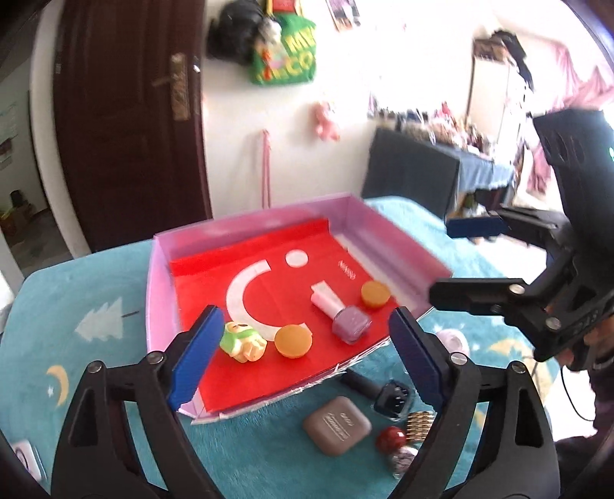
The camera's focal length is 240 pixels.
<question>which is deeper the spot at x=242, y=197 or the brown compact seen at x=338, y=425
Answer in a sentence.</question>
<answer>Checking the spot at x=242, y=197 against the brown compact seen at x=338, y=425, the farther from the camera turns out to be the spot at x=242, y=197.</answer>
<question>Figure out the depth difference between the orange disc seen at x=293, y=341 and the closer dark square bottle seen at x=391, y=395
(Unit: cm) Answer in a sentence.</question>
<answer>Taking the dark square bottle seen at x=391, y=395 as the reference, the orange disc seen at x=293, y=341 is farther away by 4.7 centimetres.</answer>
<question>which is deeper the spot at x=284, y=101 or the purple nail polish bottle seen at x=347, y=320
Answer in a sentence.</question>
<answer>When the spot at x=284, y=101 and the purple nail polish bottle seen at x=347, y=320 are compared by camera distance, the farther is the spot at x=284, y=101.</answer>
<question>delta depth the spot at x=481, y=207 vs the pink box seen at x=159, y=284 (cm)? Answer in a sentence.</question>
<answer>The depth of the spot at x=481, y=207 exceeds that of the pink box seen at x=159, y=284 by 152.5 centimetres.</answer>
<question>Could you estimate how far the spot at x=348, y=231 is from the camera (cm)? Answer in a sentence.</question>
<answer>The distance between the lens and the spot at x=348, y=231 is 41.6 centimetres.</answer>
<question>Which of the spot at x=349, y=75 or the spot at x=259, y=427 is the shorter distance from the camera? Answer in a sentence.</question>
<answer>Depth-wise, of the spot at x=349, y=75 and the spot at x=259, y=427, the nearer is the spot at x=259, y=427.</answer>
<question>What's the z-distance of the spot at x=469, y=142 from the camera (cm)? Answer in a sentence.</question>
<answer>The spot at x=469, y=142 appears at a camera distance of 135.8 centimetres.</answer>
